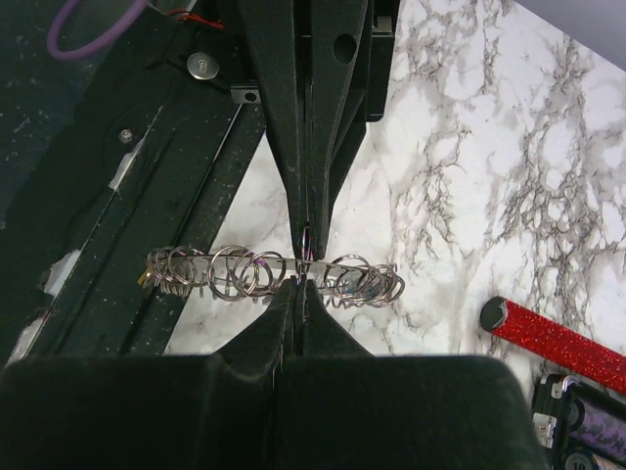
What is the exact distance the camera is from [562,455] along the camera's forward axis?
1.197 feet

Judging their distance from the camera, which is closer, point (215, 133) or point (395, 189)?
point (215, 133)

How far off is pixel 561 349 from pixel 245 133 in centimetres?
38.5

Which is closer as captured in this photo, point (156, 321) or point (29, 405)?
point (29, 405)

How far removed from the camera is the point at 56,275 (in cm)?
29.8

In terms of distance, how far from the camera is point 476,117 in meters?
0.471

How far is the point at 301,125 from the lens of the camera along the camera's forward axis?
144 millimetres

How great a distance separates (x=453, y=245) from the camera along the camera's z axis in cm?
41.7

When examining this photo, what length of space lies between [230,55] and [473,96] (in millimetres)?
299

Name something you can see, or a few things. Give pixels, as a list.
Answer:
- keyring (265,272)

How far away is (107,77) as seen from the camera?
0.346 m

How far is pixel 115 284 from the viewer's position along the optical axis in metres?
0.313

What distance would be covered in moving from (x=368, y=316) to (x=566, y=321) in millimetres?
251

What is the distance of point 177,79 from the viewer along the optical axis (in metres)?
0.364

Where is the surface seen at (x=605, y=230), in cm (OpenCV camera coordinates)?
(37.7, -0.8, 49.2)

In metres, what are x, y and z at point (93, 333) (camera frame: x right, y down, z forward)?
(-0.176, 0.076, 0.301)

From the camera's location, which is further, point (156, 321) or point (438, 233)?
point (438, 233)

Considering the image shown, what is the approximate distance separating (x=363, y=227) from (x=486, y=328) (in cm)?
16.2
